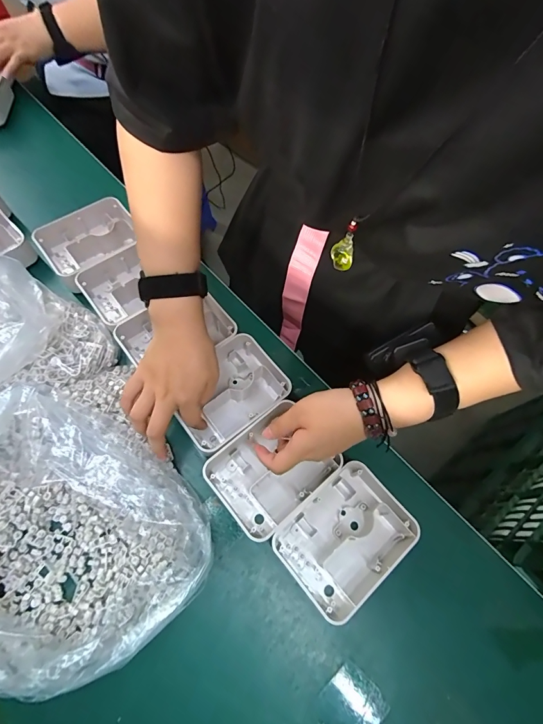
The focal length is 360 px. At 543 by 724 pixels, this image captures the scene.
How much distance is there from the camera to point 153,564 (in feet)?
1.143

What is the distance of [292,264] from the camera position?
40.8 centimetres

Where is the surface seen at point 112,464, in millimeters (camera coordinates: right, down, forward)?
(-149, 96, 340)

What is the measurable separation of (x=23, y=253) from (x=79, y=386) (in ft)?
0.727

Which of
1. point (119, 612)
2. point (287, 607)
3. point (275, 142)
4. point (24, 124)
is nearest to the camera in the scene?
point (275, 142)

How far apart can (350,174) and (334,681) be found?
1.411 ft

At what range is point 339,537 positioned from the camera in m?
0.387

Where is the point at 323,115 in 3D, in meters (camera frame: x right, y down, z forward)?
(0.030, -0.141, 0.207)

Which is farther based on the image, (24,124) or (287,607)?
(24,124)

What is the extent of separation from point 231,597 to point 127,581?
0.338 ft

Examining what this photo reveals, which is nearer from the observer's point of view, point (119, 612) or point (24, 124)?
point (119, 612)

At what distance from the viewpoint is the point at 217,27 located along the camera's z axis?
0.232 m

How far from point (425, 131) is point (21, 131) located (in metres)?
0.760

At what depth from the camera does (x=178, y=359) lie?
35.4 centimetres

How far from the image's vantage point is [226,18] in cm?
22.4

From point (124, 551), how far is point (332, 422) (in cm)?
24.3

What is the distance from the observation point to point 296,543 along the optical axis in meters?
0.386

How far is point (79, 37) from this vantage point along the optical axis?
66.5 cm

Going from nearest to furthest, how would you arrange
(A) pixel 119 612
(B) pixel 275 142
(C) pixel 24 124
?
(B) pixel 275 142
(A) pixel 119 612
(C) pixel 24 124

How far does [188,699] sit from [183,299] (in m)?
0.368

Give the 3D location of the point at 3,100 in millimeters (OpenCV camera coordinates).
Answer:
(-457, -446, 618)

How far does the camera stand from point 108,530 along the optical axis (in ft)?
1.205
